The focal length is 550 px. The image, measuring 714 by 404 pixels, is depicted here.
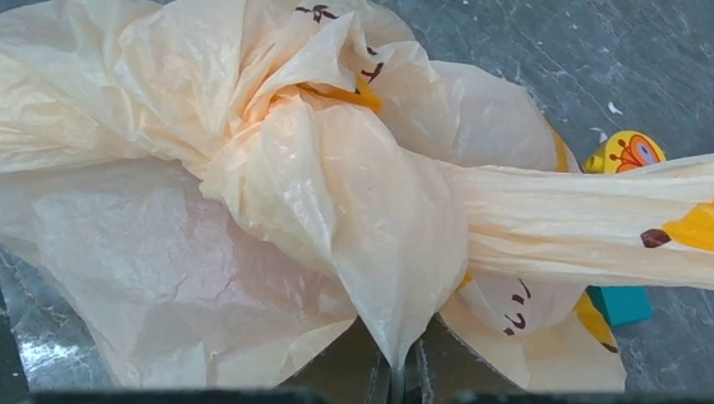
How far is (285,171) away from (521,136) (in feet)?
0.266

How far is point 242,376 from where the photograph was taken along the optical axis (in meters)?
0.163

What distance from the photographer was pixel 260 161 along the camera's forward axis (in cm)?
11.0

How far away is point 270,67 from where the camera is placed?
0.384 feet

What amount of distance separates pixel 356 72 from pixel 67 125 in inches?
2.73

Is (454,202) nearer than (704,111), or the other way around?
(454,202)

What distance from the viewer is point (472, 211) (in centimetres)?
12.5

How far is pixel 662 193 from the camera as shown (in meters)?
0.122

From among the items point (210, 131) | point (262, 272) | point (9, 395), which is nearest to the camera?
point (210, 131)

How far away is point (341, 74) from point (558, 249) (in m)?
0.063

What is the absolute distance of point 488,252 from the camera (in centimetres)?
12.6

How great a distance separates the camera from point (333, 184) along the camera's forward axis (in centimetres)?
10.7

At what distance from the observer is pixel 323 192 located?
104 millimetres

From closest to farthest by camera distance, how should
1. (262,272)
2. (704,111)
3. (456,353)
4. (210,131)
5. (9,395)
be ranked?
1. (456,353)
2. (210,131)
3. (262,272)
4. (9,395)
5. (704,111)

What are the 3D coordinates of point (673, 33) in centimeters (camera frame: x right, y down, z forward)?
(22.5, -12.0, 37.8)

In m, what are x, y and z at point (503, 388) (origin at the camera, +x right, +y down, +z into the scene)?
(0.021, 0.027, 0.076)

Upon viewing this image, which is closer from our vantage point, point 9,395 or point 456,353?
point 456,353

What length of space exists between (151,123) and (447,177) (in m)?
0.066

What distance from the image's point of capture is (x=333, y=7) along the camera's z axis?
12.7 centimetres

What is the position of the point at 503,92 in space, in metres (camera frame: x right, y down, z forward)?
(0.042, -0.031, 0.157)

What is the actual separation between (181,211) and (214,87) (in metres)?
0.052

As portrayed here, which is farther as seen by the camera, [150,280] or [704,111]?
[704,111]

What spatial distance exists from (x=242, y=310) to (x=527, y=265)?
0.079m
